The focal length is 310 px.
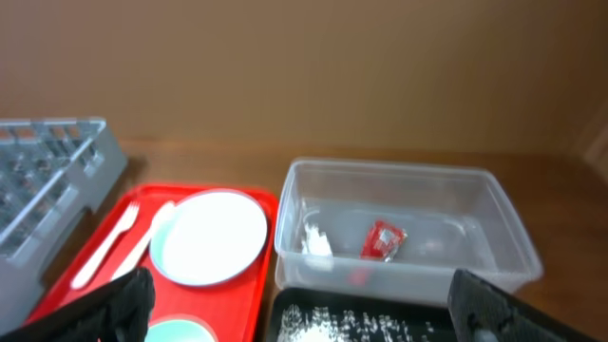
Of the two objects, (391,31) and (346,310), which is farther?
(391,31)

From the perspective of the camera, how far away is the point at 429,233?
508 mm

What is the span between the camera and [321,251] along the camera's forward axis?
0.47 metres

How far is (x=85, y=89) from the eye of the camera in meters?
0.67

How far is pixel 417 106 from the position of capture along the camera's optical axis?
2.002 feet

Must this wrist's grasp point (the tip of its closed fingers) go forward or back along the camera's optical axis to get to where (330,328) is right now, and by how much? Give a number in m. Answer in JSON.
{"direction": "forward", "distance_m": 0.295}

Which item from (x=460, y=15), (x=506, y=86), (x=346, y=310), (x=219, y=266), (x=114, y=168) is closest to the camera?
(x=346, y=310)

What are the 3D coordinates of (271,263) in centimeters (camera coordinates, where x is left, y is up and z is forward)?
(4.6, -14.3, 46.8)

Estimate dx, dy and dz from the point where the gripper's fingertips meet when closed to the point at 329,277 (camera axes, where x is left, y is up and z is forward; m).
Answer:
(-0.036, -0.103, 0.297)

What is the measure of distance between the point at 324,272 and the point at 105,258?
35.1cm

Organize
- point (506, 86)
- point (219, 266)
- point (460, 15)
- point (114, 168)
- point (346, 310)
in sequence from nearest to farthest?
point (346, 310), point (219, 266), point (460, 15), point (506, 86), point (114, 168)

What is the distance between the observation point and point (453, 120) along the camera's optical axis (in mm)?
621

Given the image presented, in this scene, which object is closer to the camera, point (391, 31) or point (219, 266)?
point (219, 266)

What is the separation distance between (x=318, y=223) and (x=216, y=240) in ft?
0.56

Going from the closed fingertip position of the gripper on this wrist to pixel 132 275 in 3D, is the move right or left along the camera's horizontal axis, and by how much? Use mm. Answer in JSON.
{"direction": "left", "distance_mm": 46}

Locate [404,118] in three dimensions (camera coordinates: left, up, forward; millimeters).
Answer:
(-211, 106, 631)

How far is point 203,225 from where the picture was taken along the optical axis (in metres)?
0.53

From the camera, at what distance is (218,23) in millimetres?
546

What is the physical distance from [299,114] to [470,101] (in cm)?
33.6

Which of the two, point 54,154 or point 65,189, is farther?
point 54,154

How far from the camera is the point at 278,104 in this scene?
2.101ft

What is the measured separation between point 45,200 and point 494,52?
766 millimetres

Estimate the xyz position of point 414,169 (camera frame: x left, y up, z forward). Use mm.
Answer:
(-178, 0, 482)

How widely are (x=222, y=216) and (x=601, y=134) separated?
0.74 m

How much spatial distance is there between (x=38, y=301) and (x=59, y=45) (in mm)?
480

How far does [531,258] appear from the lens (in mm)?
355

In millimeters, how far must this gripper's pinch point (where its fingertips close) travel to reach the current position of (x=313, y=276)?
323
